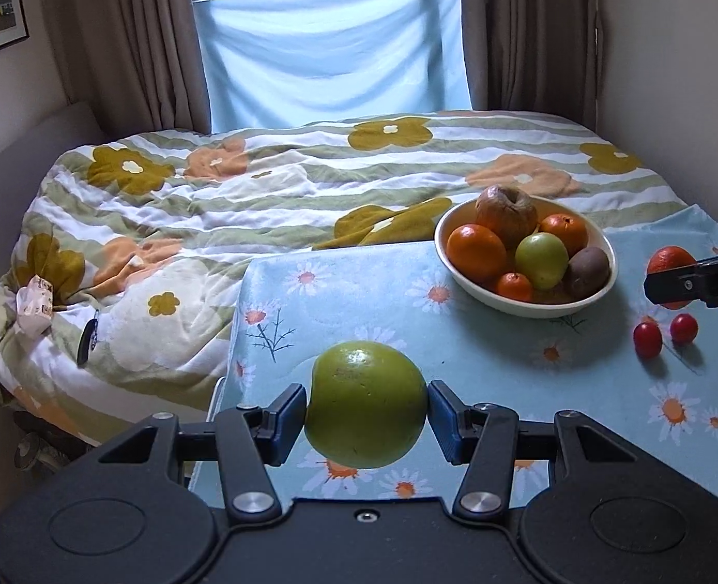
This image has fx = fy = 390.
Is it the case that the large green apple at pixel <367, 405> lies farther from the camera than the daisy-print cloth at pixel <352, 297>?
nope
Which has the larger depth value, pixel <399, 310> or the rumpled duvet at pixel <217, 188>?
the rumpled duvet at pixel <217, 188>
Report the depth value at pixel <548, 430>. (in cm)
about 9.1 cm
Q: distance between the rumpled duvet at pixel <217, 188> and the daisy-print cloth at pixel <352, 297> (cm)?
about 83.8 cm
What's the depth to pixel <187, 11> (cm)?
about 110.0 cm
